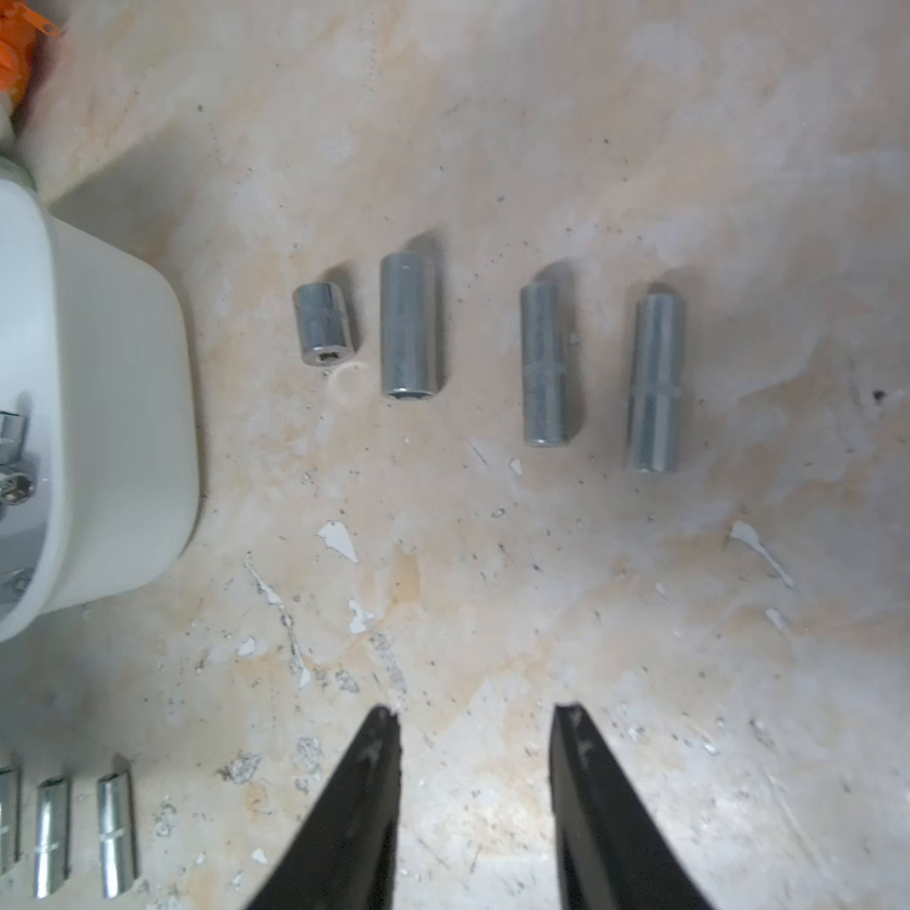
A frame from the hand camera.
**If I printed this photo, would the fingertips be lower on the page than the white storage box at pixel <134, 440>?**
Yes.

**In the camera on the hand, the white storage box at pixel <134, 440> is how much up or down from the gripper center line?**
About 0.2cm up.

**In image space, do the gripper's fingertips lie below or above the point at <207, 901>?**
In the image, the gripper's fingertips are above the point at <207, 901>.

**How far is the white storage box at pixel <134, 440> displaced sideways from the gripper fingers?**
Looks like 12.5cm to the left.

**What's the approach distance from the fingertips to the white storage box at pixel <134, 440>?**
11.2cm or so.

